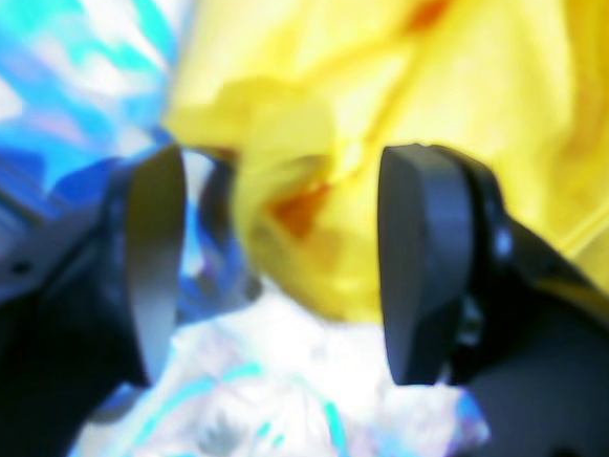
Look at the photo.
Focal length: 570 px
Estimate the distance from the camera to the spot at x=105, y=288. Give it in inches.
around 3.4 inches
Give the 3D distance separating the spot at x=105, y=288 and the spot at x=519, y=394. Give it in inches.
around 2.5 inches
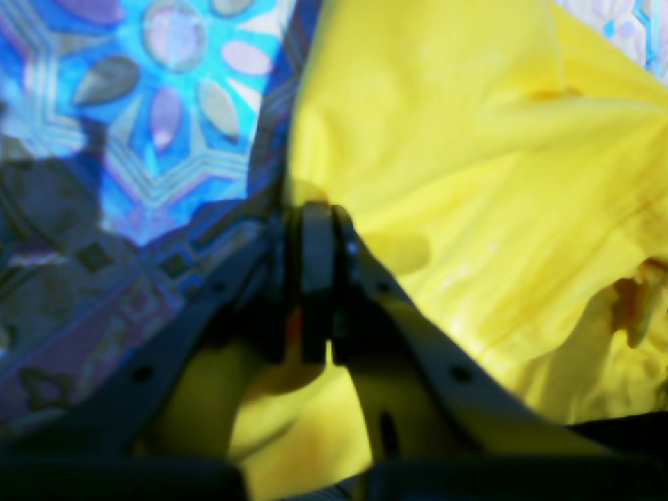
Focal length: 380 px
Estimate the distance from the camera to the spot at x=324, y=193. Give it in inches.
around 4.9 inches
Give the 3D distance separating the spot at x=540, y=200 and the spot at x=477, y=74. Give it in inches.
around 2.9 inches
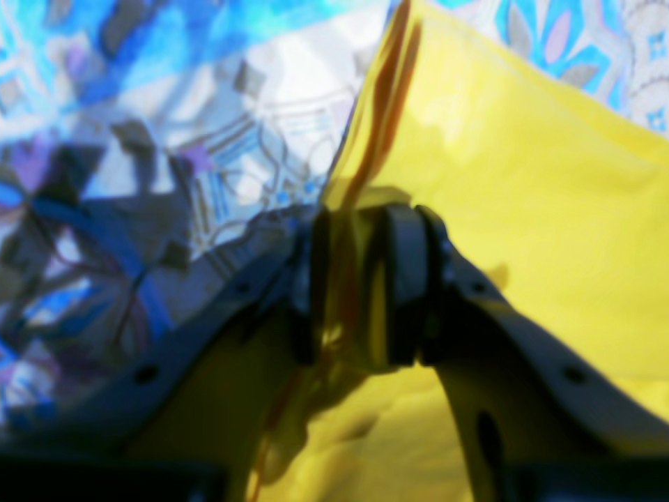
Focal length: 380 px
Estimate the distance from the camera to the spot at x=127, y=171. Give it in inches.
around 4.2 inches
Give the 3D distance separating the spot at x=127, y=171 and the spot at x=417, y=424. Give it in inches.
around 4.6 inches
